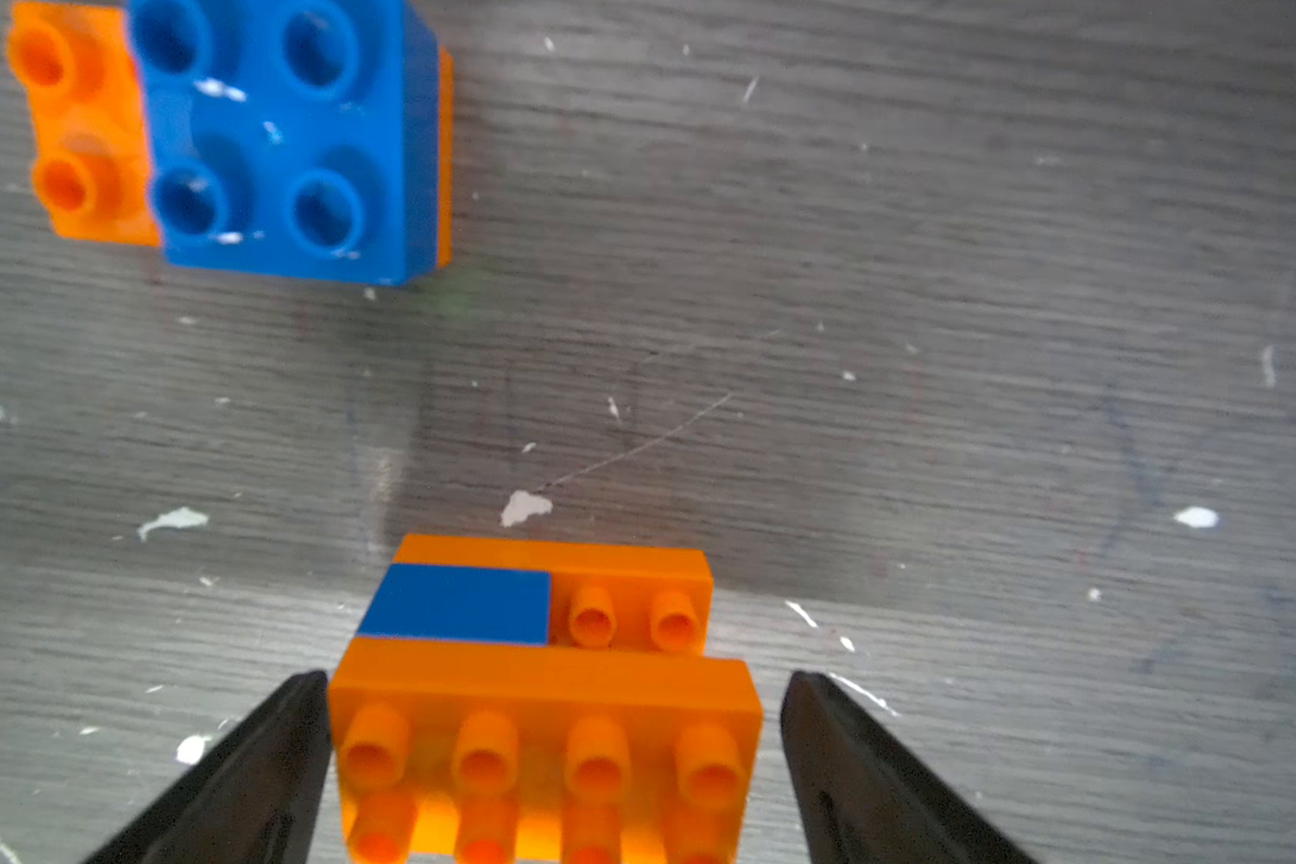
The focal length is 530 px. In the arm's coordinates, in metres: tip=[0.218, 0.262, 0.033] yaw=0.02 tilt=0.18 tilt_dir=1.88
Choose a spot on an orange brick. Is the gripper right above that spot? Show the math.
Orange brick: pixel (108, 125)
Where the gripper would land: (580, 697)
Offset right in the picture ~ -0.070 m
Offset up in the picture ~ 0.089 m
Picture right, in the arm's axes = (cos(yaw), sin(yaw)) = (cos(0.02), sin(0.02)) = (1.000, 0.020)
Picture up, in the arm's axes = (-sin(yaw), cos(yaw)) = (-0.020, 1.000)
Move = offset right * picture right + offset up * picture up = -0.070 * (1.000, 0.020) + 0.089 * (-0.020, 1.000) = (-0.072, 0.088) m
New position = tip + move = (0.218, 0.262) + (-0.072, 0.088) = (0.146, 0.350) m
Distance to move = sqrt((-0.072)**2 + 0.088**2) = 0.114 m
Lined up (within 0.02 m)? 0.114 >= 0.02, so no
